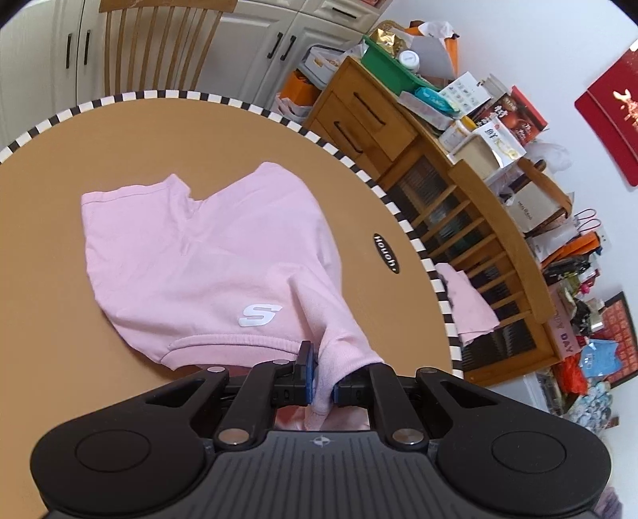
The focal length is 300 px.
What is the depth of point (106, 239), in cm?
26.4
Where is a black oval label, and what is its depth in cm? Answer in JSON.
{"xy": [385, 253], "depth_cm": 49.0}
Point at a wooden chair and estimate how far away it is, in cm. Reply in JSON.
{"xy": [502, 239], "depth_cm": 66.5}
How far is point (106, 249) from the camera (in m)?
0.256
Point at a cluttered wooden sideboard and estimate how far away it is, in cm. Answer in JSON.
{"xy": [379, 120], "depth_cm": 85.5}
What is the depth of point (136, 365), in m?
0.240
